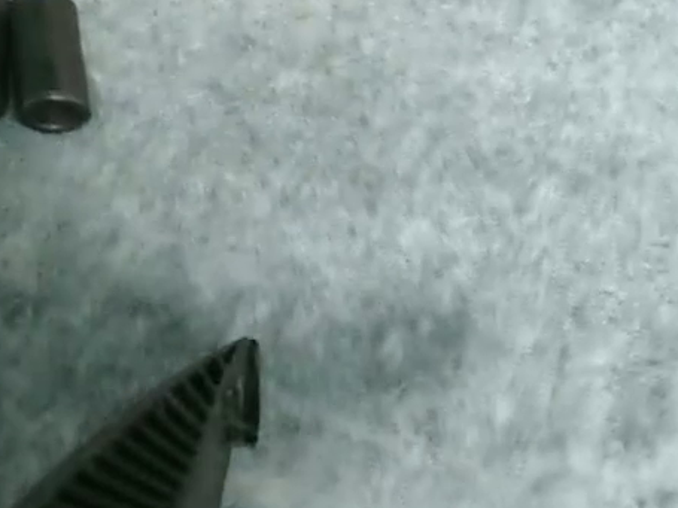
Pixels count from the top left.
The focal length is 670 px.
[INFO] pixel column 444, row 468 range from camera: 15.2 cm.
[INFO] closer to camera (pixel column 592, row 435 vs pixel column 166, row 450): Pixel column 166, row 450.
[INFO] pixel column 195, row 218 depth (from camera): 16.4 cm.
